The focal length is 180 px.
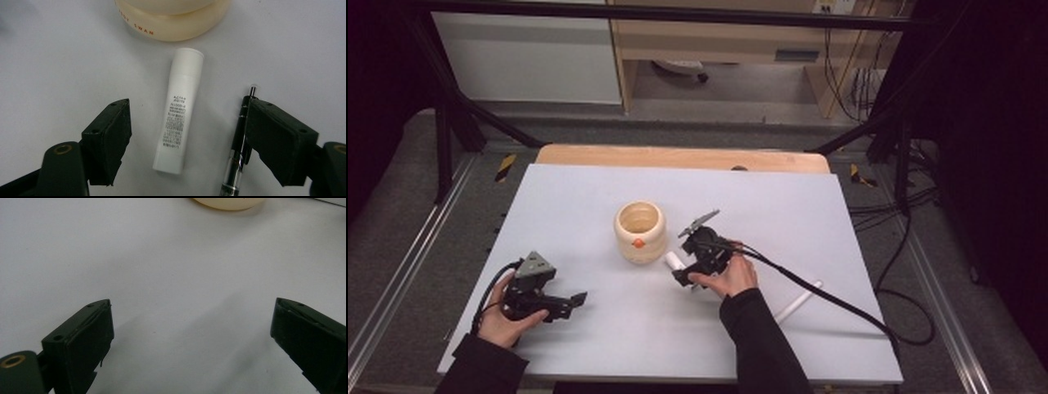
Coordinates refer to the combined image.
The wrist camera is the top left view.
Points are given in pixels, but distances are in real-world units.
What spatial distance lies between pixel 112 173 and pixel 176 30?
0.354 feet

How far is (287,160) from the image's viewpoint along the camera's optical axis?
0.218 ft

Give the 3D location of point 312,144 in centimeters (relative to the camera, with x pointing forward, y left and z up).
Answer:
(6.2, -5.0, -1.6)

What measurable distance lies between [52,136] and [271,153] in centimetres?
15.6

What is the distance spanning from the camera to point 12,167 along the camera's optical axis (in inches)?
5.47

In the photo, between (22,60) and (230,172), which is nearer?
(230,172)

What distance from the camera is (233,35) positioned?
0.159m

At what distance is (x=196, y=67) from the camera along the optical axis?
131 mm

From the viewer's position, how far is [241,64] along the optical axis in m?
0.152

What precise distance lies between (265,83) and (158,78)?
0.294 feet

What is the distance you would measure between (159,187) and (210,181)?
1.50 inches

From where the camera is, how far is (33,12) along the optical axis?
0.580ft

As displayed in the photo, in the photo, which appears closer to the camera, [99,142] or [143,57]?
[99,142]

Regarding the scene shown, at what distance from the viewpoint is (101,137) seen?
0.064 m

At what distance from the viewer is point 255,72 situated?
150mm

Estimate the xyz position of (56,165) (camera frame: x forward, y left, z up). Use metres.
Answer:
(0.056, 0.037, -0.021)

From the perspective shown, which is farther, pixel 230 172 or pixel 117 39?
pixel 117 39
